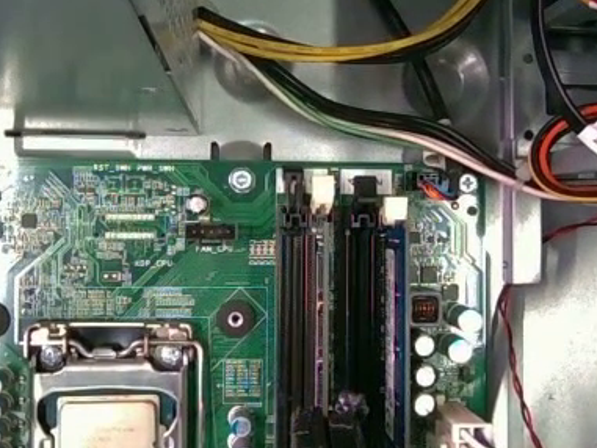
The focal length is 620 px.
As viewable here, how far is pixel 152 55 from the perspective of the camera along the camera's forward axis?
99 mm

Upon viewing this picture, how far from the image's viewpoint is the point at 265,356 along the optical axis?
0.647 ft

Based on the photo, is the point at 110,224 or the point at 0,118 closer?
the point at 0,118

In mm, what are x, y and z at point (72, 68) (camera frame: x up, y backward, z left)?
(28, -108, 40)

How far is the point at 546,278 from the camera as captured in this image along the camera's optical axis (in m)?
0.223

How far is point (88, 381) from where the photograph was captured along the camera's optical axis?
187 millimetres

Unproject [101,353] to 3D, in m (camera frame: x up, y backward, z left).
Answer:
(-0.039, -0.189, 0.060)

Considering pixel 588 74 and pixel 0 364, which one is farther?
pixel 588 74

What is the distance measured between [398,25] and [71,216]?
0.407 ft

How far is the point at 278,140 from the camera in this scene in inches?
8.09

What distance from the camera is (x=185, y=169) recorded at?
19.4 centimetres

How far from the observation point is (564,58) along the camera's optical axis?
0.211 metres

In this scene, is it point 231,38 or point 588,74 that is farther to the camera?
point 588,74

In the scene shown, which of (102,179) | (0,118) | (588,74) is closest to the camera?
(0,118)

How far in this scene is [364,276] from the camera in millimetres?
190

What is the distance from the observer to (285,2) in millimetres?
207

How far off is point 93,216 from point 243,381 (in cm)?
7.0

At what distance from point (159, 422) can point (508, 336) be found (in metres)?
0.115

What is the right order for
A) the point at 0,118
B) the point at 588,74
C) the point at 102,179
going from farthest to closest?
the point at 588,74, the point at 102,179, the point at 0,118

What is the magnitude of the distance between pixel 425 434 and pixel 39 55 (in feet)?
0.512

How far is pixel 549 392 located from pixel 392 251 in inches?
3.53

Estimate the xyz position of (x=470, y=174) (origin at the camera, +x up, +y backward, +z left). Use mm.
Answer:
(16, -201, -56)

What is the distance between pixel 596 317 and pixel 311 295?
0.355ft
